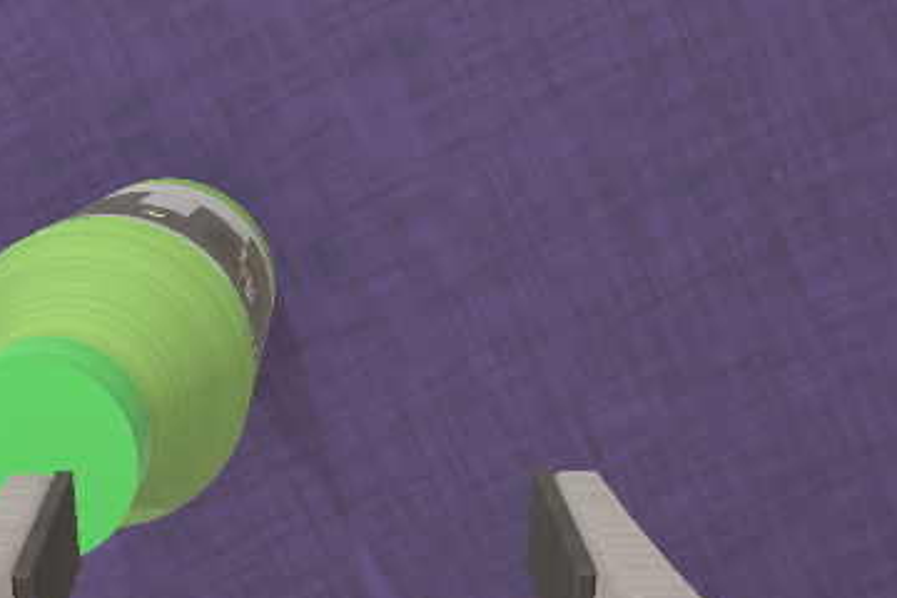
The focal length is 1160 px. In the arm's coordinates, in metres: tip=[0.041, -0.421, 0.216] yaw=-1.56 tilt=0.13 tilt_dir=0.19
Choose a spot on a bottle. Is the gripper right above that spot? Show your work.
Bottle: pixel (105, 357)
Going straight down, the gripper lands at: (315, 294)
Offset right in the image ≈ -0.029 m
Offset up in the image ≈ 0.014 m (measured parallel to the ground, though from here the point appears below the landing spot)
Image right, in the arm's axes = (cos(yaw), sin(yaw)) = (cos(-1.56), sin(-1.56)) = (0.011, -1.000)
Image up, in the arm's axes = (-sin(yaw), cos(yaw)) = (1.000, 0.011)
Move = offset right × image right + offset up × image up = -0.029 × (0.011, -1.000) + 0.014 × (1.000, 0.011) = (0.014, 0.029) m
New position = tip + move = (0.041, -0.421) + (0.014, 0.029) = (0.055, -0.392) m
Length of the move = √(0.014² + 0.029²) = 0.032 m
Lined up (within 0.02 m)? 0.032 ≥ 0.02, so no
